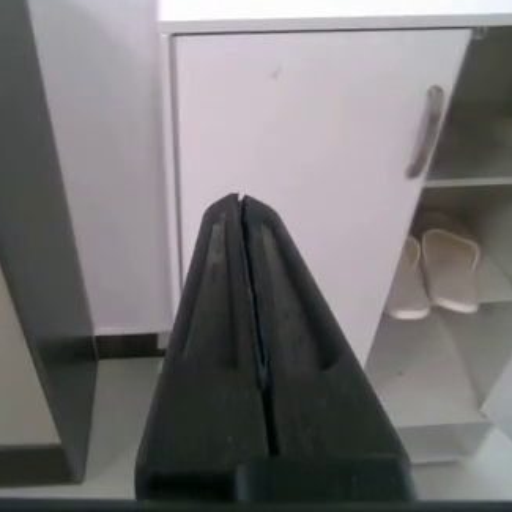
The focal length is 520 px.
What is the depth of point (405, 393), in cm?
79.2
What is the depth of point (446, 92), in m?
0.421
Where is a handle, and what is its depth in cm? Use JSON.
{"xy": [437, 95], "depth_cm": 41.7}
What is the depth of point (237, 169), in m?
0.454
